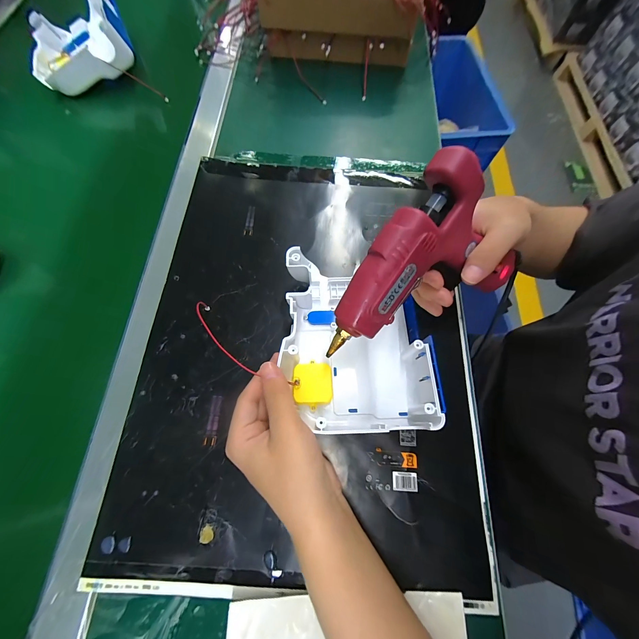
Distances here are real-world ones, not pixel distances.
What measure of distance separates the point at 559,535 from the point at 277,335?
30.2 centimetres

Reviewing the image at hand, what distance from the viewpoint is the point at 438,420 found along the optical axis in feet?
0.748

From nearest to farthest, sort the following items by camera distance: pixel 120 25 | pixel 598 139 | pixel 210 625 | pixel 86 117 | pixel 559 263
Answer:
pixel 210 625, pixel 559 263, pixel 120 25, pixel 86 117, pixel 598 139

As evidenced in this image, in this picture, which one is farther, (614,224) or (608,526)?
(614,224)

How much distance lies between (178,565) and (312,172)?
47.4 centimetres

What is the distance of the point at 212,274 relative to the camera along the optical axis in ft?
1.099

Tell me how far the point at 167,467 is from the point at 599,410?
0.369 metres

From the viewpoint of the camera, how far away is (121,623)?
0.731 feet

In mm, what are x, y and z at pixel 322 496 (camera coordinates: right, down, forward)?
(2, 121, 184)

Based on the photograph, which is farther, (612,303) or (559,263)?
(559,263)

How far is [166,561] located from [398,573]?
0.670 feet

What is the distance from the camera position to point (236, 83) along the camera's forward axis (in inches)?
17.90

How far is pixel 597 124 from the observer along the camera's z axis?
136.6cm

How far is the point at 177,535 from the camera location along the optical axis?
24.3cm

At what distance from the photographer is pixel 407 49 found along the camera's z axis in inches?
18.13

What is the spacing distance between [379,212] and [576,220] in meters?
0.238

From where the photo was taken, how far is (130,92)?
0.457m

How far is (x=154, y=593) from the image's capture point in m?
0.229

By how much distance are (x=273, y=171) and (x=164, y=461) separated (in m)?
0.394

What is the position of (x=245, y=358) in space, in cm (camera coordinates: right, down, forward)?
(-8.2, 4.4, 30.0)

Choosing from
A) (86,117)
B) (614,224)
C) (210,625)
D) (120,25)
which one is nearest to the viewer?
(210,625)

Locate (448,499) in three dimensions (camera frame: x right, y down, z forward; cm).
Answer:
(12.3, 17.2, 25.7)

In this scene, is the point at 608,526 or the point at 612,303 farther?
the point at 612,303
